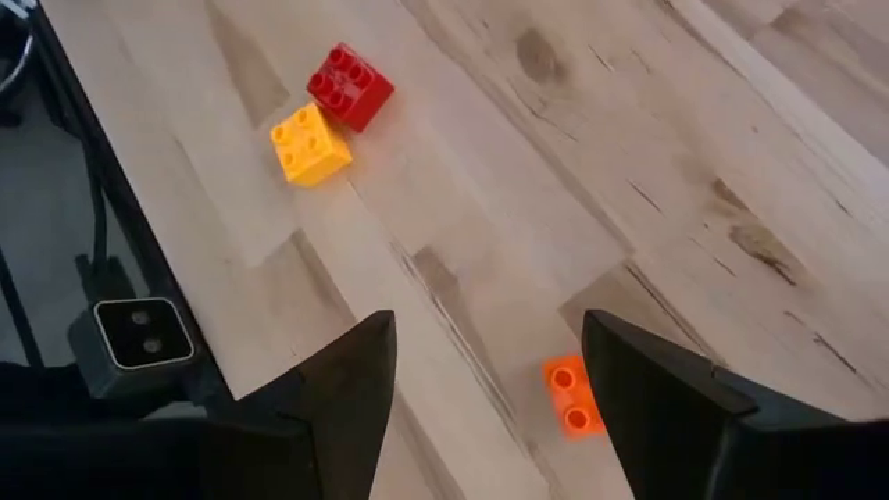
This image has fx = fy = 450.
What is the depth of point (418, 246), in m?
0.231
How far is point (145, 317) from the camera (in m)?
0.249
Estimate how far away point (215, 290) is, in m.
0.274
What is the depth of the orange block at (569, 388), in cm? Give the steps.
True span ≈ 3.3 cm
Endpoints: (558, 355), (585, 437)
Span in pixels = √((585 - 558)² + (437 - 355)²) = 86 px
Depth = focal length × true span / span in pixels = 450 × 3.3 / 86 = 17.3 cm
